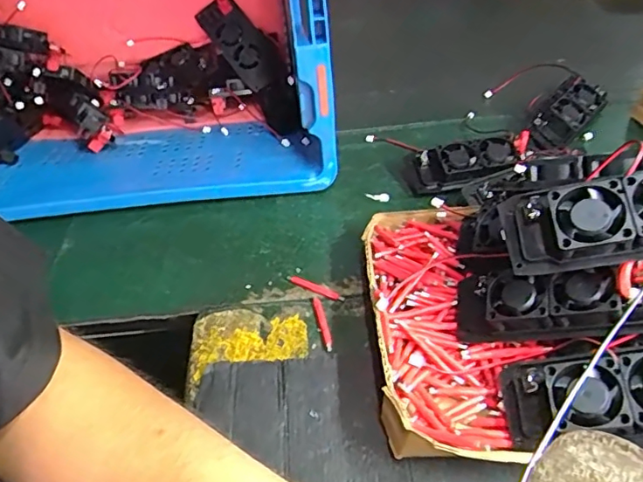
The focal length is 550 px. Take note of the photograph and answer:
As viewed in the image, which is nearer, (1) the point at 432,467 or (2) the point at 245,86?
(1) the point at 432,467

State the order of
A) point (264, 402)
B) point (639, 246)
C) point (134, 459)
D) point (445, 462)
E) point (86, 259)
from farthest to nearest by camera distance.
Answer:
1. point (86, 259)
2. point (264, 402)
3. point (445, 462)
4. point (639, 246)
5. point (134, 459)

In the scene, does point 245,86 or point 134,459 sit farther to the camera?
point 245,86

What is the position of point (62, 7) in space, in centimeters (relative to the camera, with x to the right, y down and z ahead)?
(-34.6, -31.2, 73.0)

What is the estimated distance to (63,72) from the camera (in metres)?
0.704

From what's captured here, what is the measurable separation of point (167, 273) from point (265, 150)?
0.204 meters

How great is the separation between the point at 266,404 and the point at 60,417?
151 millimetres

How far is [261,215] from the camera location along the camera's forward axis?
57.8 cm

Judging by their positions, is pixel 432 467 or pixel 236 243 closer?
pixel 432 467

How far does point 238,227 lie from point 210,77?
29.4 centimetres

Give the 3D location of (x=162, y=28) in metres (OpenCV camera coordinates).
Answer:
(-0.218, -0.291, 0.748)

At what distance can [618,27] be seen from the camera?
94.0 cm

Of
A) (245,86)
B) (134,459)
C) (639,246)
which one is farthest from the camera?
(245,86)

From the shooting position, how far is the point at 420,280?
42.6 centimetres

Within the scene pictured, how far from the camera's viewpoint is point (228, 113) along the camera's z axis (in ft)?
2.397

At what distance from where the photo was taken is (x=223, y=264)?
529 mm

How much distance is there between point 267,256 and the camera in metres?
0.531

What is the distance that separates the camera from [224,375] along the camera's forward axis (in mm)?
420

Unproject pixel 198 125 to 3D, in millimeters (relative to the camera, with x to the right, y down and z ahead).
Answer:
(-160, -151, 711)

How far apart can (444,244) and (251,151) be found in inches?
11.38

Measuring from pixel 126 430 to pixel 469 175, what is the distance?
1.326ft

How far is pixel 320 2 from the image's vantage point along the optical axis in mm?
496

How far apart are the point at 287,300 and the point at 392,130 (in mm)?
303
